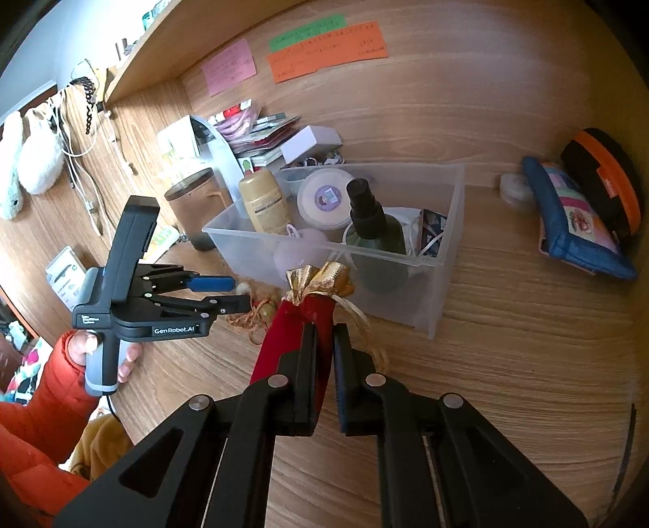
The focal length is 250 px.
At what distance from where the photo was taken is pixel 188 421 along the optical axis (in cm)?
5.4

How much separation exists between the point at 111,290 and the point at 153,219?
65 mm

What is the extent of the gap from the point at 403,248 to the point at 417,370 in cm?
8.9

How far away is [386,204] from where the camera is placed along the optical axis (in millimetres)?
299

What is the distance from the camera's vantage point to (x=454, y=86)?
0.239m

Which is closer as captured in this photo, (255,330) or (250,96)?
(255,330)

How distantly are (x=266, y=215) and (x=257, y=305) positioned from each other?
0.102m

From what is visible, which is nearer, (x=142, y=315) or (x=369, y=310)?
(x=142, y=315)

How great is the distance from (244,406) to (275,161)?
40.2cm

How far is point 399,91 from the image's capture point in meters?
0.286

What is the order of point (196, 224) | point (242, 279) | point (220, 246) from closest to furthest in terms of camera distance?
point (220, 246)
point (242, 279)
point (196, 224)

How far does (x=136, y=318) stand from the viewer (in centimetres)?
15.0

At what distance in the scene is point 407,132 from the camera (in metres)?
0.327

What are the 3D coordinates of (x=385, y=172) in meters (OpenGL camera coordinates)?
(0.076, 0.115, -0.271)

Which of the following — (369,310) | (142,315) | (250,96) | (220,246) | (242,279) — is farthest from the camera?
(250,96)

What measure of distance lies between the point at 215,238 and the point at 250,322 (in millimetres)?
106

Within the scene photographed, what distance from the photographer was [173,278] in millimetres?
238

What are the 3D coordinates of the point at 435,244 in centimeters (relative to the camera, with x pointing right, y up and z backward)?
(9.6, 2.2, -19.4)

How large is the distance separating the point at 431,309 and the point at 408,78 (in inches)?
12.74

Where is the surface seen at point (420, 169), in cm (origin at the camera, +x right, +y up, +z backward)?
(11.0, 11.1, -24.5)

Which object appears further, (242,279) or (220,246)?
(242,279)

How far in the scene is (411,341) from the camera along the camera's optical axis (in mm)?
182

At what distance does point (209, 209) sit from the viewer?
0.348 m
